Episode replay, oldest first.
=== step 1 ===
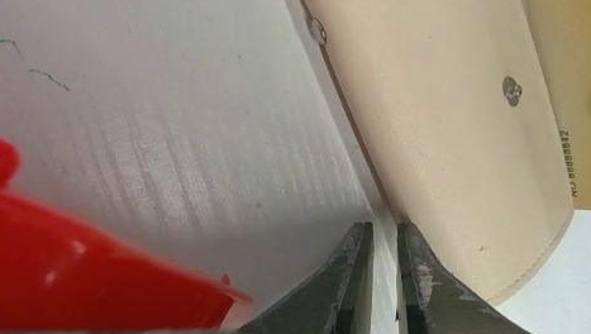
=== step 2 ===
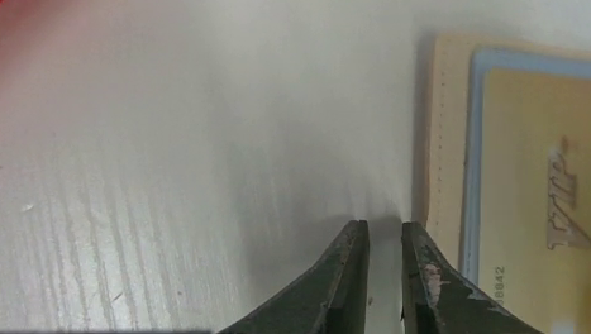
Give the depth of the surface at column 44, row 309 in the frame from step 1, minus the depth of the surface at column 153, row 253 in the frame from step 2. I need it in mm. -46
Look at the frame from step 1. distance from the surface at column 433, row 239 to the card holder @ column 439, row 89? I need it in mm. 42
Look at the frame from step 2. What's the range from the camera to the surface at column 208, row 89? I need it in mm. 152
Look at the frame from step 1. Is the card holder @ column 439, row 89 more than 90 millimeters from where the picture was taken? yes
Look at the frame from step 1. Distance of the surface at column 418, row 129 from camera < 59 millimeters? no
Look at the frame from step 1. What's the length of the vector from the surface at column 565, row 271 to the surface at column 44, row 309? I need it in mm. 176
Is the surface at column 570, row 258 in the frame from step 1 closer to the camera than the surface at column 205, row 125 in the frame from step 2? no
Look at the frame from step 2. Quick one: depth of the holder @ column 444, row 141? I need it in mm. 152
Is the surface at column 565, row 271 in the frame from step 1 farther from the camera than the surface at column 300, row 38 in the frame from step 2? yes
